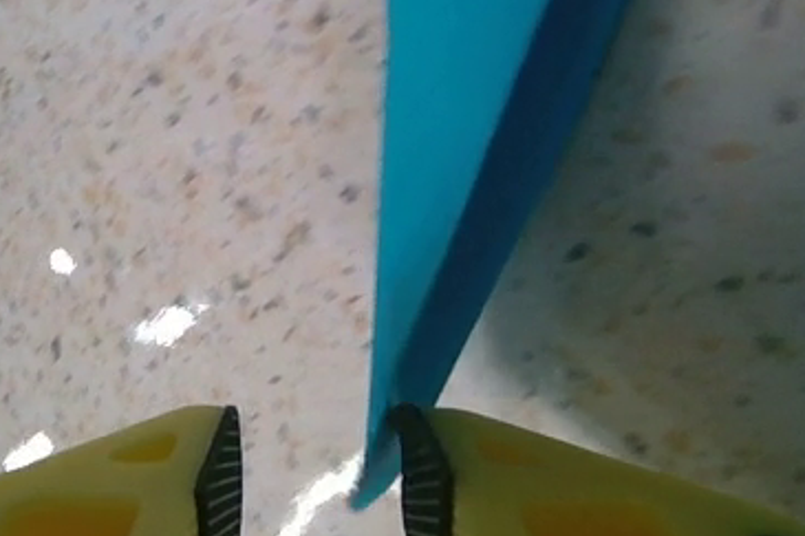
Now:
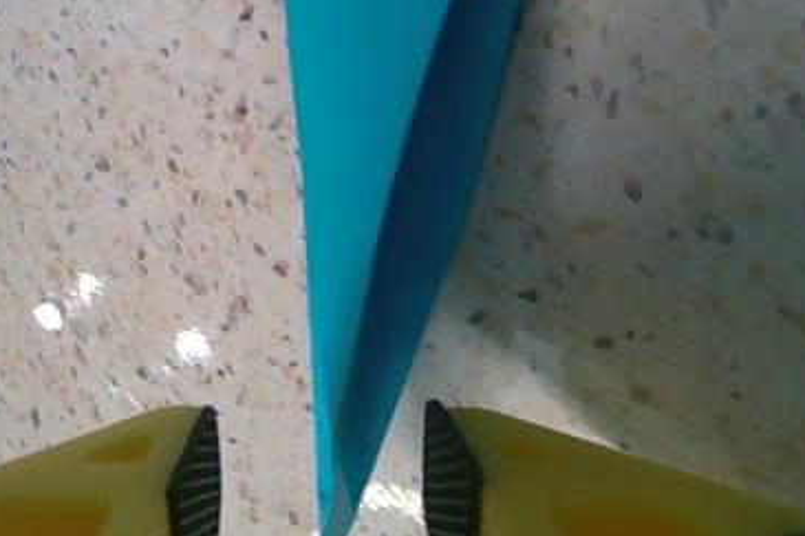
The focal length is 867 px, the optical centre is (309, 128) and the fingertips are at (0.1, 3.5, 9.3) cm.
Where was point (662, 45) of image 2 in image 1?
out of view
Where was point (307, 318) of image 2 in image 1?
[376, 249]
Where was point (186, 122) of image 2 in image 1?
[255, 32]
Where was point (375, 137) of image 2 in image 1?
[483, 44]
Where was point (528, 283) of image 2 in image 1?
[643, 214]
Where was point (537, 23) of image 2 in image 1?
out of view
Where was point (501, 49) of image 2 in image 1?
out of view
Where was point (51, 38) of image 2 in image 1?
out of view
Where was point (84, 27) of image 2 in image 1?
out of view
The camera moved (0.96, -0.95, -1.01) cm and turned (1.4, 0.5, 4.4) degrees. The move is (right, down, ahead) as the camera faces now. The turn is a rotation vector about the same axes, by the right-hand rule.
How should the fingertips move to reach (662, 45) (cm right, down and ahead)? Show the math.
In image 1: out of view, so can't triangulate
Depth ≈ 8.7 cm
Right of the camera = (x - centre x) × depth / focal length = (662 - 309) × 8.7 / 867 = 3.5 cm
Down from the camera = (y - centre y) × depth / focal length = (45 - 128) × 8.7 / 867 = -0.8 cm
From the fingertips = (right, down, depth) - fingertips = (3.5, -0.8, 8.7) - (0.1, 3.5, 9.3) = (3.4, -4.3, -0.6) cm
Would closing now pinch that exact spot? no
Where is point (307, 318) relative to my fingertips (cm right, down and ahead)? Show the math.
In image 1: (376, 249)
Lens distortion: small
Without the rotation = (376, 249) rotated by (-1.4, -0.5, -4.4) degrees = (379, 265)
Shift in x = 379 - 307 = 72 px
Pixels from centre = 379 - 309 = 70 px
Depth = (focal length × move right - pixels from centre × move ahead) / shift = (867 × 0.96 - 70 × (-1.01)) / 72 = (832.32 - (-70.7)) / 72 = 903.02 / 72 = 12.5 cm
Right of the camera = (x - centre x) × depth / focal length = (307 - 309) × 12.5 / 867 = 0.0 cm
Down from the camera = (y - centre y) × depth / focal length = (318 - 128) × 12.5 / 867 = 2.7 cm
From the fingertips = (right, down, depth) - fingertips = (0.0, 2.7, 12.5) - (0.1, 3.5, 9.3) = (-0.1, -0.8, 3.2) cm
Would closing now pinch that exact spot? no
